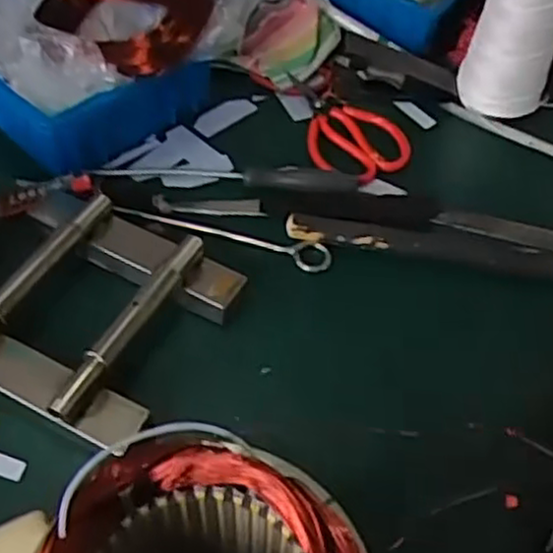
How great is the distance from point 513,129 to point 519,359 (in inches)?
10.29

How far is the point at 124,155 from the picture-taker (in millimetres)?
686

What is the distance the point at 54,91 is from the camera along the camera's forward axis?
0.596 metres

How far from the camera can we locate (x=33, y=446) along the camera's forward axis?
50.1 centimetres

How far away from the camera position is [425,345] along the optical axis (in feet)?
1.957

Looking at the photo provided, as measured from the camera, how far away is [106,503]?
1.077 ft

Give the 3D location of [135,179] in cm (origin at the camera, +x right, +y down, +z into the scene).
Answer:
(-12.9, -8.8, 66.2)

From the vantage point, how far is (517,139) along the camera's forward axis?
736 mm

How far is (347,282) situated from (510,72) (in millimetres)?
278

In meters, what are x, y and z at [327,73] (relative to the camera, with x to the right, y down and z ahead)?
(0.052, -0.208, 0.746)

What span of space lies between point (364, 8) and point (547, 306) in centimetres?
38.2

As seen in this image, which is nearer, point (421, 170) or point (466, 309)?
point (466, 309)

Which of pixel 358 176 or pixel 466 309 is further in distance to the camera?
pixel 358 176

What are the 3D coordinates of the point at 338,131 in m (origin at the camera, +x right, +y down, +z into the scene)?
(0.060, -0.139, 0.701)

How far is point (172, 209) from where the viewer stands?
2.110 ft

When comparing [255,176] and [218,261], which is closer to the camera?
[218,261]

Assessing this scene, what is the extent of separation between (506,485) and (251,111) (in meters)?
0.416

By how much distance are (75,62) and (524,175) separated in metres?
0.424

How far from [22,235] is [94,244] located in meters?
0.062

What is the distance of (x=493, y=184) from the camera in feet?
2.283

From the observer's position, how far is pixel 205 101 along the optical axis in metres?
0.727
